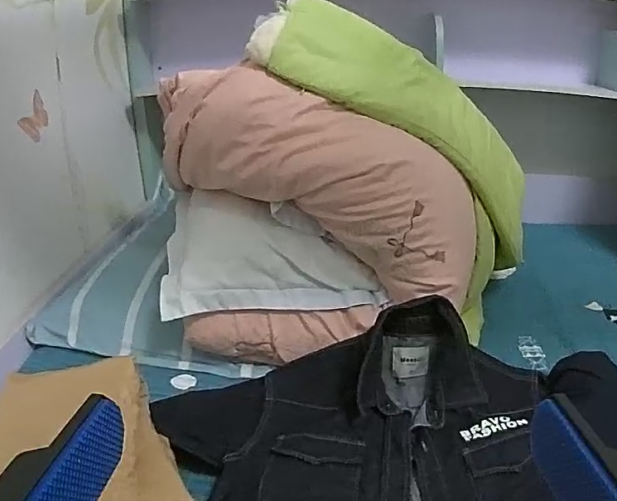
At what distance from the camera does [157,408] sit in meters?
0.722

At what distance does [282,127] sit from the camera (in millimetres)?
751

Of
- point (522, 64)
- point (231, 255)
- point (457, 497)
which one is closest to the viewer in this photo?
point (457, 497)

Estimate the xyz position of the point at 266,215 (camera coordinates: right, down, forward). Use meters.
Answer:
(-0.066, -0.055, 0.807)

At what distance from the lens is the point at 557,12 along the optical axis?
3.404ft

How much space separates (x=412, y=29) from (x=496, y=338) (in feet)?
2.391

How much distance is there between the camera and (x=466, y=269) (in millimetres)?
792

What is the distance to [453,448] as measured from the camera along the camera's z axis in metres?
0.631

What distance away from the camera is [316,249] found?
2.641 feet

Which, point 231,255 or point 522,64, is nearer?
point 231,255

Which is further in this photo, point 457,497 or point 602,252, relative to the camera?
point 602,252

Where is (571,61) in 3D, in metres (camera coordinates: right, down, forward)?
(0.639, -0.463, 1.082)

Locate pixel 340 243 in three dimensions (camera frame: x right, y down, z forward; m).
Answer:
(0.050, -0.012, 0.806)

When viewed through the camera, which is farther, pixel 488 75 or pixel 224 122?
pixel 488 75

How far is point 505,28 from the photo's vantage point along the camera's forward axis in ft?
3.546

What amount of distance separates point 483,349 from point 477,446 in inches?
9.68

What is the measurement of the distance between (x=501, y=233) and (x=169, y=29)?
3.136 feet

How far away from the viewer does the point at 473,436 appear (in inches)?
25.31

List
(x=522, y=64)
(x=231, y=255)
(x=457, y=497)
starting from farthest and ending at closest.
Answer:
(x=522, y=64) > (x=231, y=255) > (x=457, y=497)

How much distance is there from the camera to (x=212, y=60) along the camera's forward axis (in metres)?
1.242

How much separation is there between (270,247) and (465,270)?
1.016ft

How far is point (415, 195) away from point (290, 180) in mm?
187

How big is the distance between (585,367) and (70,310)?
0.897m
